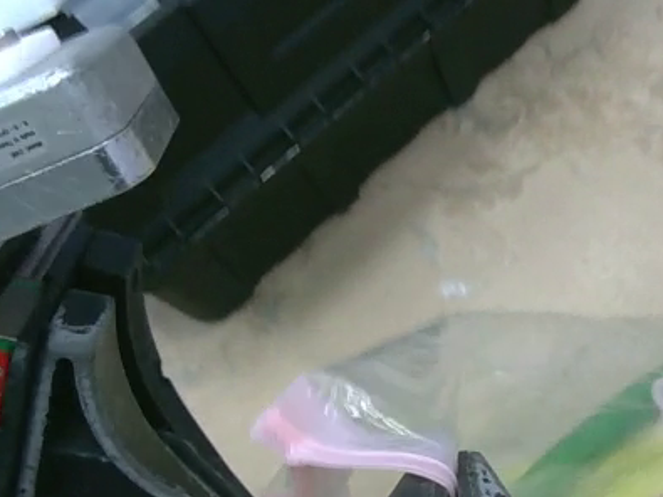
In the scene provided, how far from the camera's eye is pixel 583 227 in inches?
18.34

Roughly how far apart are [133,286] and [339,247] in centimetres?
33.6

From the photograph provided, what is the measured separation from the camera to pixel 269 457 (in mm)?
478

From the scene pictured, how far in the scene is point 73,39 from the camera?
15.0 cm

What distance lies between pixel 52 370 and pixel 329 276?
1.190 ft

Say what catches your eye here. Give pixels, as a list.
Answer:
- zip-top bag (546, 378)

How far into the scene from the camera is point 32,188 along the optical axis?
14.9cm

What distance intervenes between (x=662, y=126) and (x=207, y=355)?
1.174 ft

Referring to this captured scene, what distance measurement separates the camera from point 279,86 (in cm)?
43.9

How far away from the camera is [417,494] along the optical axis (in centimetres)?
10.7

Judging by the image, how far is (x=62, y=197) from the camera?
0.150 metres

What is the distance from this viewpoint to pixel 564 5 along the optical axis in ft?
1.796

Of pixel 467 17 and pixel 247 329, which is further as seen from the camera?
pixel 247 329

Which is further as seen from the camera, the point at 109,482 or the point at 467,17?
the point at 467,17

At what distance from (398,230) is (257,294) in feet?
0.369

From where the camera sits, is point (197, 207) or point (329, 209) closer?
point (197, 207)

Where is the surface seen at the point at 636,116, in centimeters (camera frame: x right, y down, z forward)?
(21.5, -9.4, 49.0)

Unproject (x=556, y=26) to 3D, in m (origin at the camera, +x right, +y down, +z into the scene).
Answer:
(0.176, -0.174, 0.556)
